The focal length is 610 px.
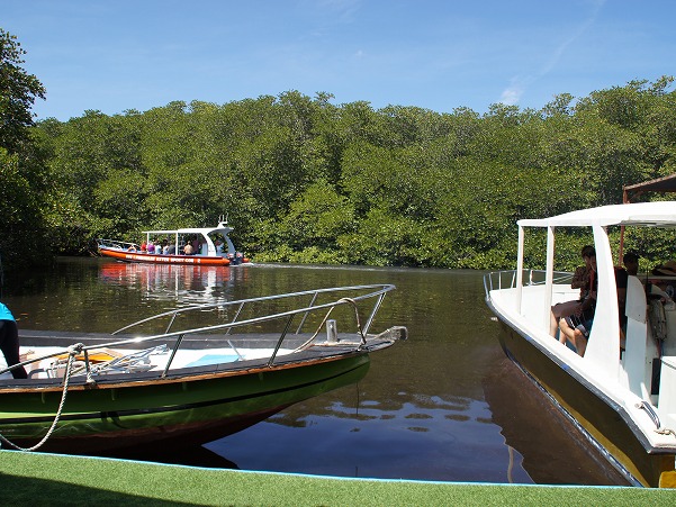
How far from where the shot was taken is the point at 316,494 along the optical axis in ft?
14.6

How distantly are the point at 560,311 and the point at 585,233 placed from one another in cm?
2887

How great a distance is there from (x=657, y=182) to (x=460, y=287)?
12.5 meters

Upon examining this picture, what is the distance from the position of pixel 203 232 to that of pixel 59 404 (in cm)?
2741

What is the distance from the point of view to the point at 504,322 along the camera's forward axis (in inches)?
412

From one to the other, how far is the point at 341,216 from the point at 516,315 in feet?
92.6

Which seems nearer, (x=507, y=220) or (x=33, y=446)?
(x=33, y=446)

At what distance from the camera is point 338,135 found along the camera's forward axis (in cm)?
4413

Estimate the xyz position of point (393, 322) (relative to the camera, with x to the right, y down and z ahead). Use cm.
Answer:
(133, 166, 1464)

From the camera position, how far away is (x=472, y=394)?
9167mm

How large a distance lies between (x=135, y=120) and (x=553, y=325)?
50902 millimetres

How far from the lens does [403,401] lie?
867 cm

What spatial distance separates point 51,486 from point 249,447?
287cm

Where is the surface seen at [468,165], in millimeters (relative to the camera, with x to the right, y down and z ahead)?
(8334, -5607, 38634)

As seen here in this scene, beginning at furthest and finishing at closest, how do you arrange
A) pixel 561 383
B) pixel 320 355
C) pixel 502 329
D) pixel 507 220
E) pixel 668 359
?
pixel 507 220 > pixel 502 329 > pixel 561 383 > pixel 320 355 > pixel 668 359

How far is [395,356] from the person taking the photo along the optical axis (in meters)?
11.3

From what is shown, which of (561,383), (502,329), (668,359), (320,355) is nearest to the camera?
(668,359)

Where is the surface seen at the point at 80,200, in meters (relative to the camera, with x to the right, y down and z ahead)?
(-18.00, -3.70, 42.43)

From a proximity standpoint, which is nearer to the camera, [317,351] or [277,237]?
[317,351]

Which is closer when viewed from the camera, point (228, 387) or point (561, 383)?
point (228, 387)

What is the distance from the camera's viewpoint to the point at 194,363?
754cm

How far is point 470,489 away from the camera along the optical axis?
4.49m

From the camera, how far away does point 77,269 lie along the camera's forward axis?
99.0 feet
